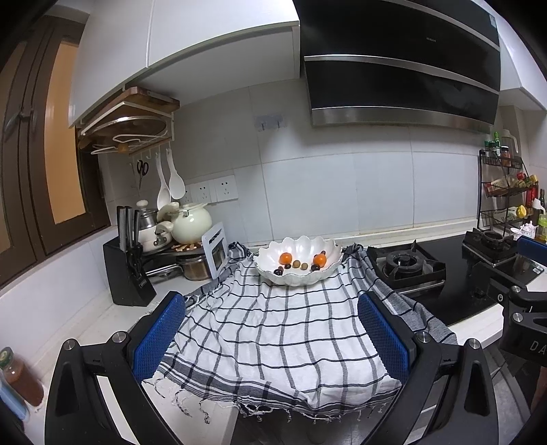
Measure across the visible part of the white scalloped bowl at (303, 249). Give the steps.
Real size: about 27.3 cm
Edge pixels: (255, 266), (341, 256)
Size in the image = sqrt((341 - 255)^2 + (266 - 256)^2) = 87 px
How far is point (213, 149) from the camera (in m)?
0.735
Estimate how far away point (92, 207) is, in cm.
59.9
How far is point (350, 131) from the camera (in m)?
0.658
